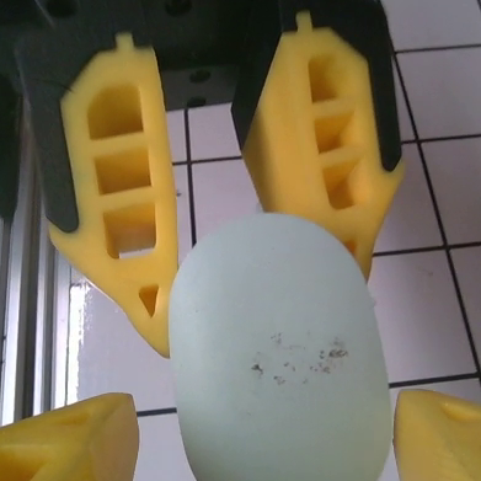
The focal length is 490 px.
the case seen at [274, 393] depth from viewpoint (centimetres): 8.6
